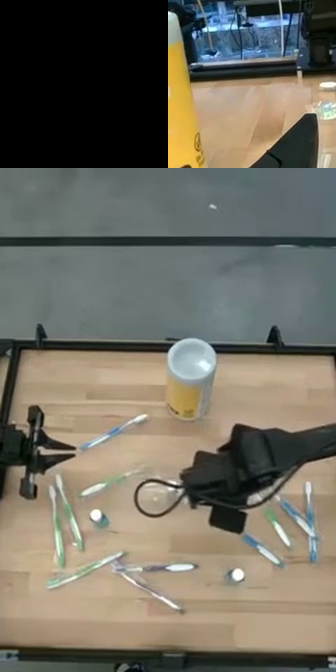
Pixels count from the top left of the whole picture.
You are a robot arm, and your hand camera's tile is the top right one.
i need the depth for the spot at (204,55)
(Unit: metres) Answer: 3.283 metres
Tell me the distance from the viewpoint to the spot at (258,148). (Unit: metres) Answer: 0.476 metres
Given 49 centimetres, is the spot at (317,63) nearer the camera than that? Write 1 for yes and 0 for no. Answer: 0
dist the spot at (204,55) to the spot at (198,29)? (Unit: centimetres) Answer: 79.8 centimetres
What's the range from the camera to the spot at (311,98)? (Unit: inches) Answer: 24.4 inches
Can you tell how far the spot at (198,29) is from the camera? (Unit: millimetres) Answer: 2498 millimetres
